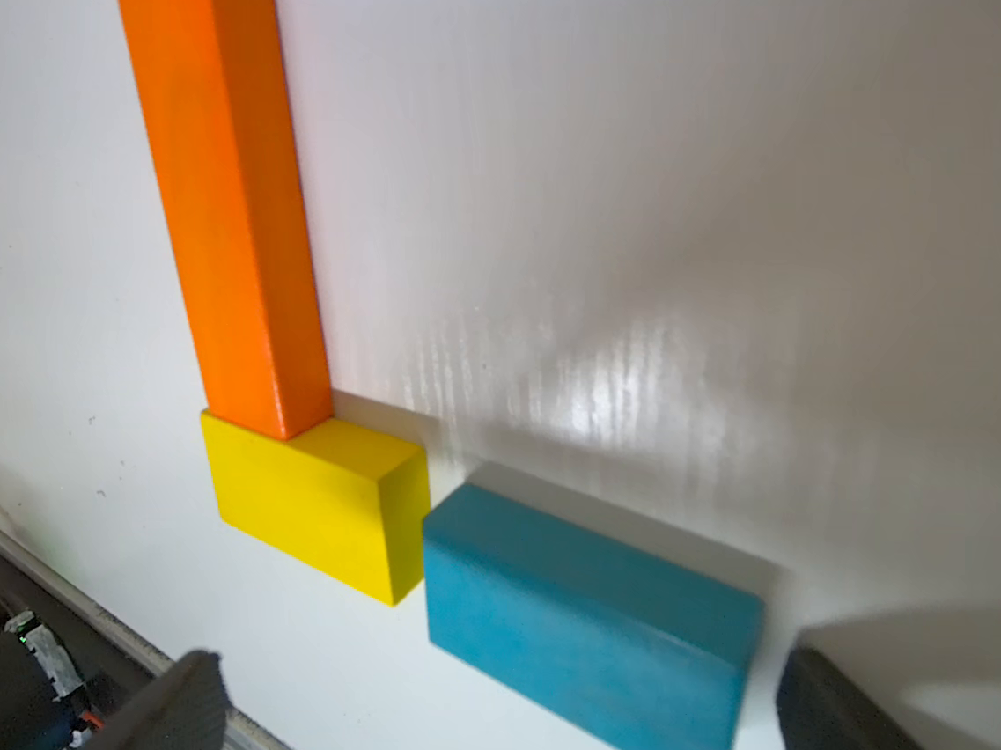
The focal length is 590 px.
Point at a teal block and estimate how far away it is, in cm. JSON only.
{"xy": [584, 632], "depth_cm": 9.6}
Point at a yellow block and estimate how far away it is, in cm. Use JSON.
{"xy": [317, 504], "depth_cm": 12.8}
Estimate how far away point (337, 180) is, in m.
0.115
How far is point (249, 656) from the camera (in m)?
0.195
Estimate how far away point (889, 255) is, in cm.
7.4
